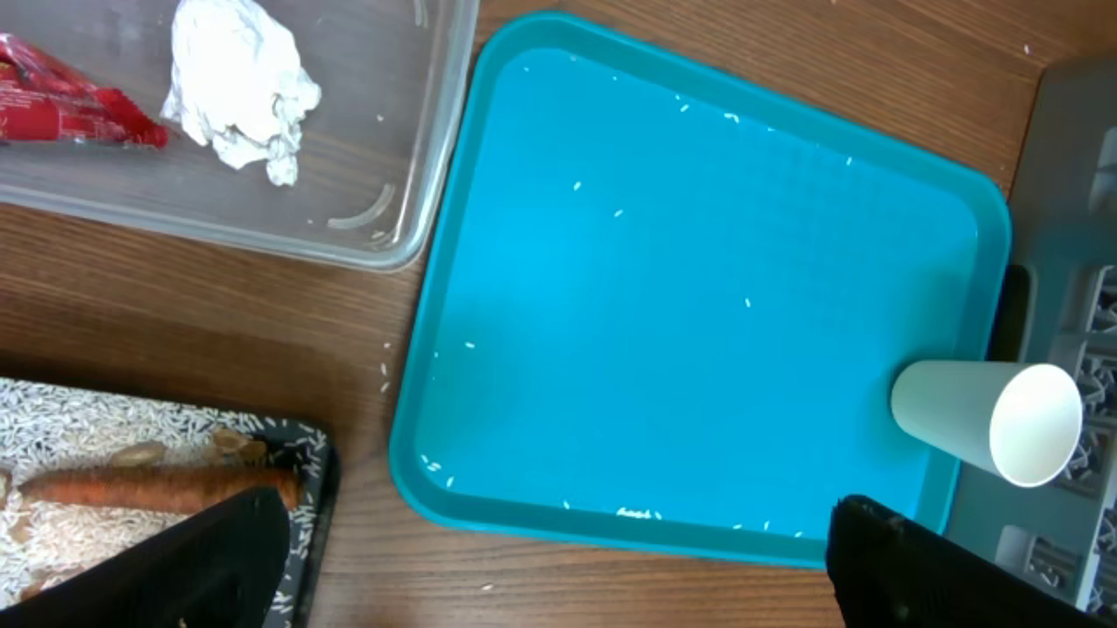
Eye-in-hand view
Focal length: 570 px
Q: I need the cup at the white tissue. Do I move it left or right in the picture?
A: left
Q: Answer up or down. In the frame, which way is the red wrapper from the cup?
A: up
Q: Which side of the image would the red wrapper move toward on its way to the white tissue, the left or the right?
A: right
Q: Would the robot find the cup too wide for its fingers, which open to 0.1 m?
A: no
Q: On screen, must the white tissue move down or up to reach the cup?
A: down
